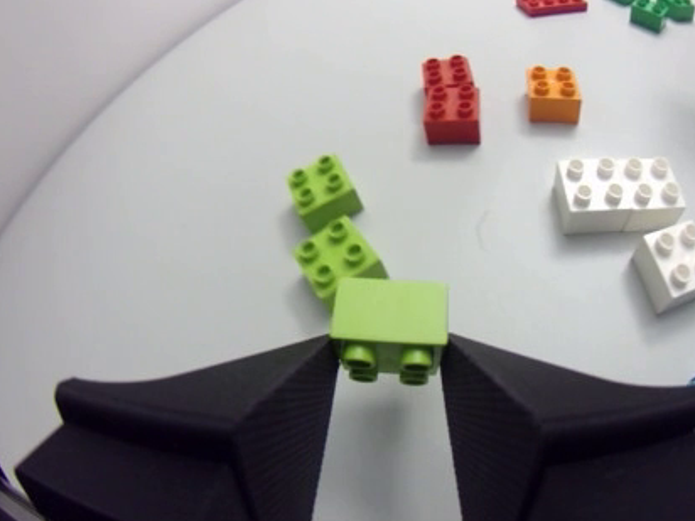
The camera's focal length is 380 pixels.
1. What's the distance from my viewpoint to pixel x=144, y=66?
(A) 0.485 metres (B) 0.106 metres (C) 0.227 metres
A
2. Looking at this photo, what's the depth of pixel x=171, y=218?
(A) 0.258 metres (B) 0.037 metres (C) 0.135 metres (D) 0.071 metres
A
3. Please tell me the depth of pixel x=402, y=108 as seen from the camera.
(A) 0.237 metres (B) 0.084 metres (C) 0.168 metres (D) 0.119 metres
A
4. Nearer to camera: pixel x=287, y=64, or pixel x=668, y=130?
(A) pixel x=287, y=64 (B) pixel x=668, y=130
B
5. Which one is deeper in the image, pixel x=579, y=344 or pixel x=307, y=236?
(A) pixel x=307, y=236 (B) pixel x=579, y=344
A
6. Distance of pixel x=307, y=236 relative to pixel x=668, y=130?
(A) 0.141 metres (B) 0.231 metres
B
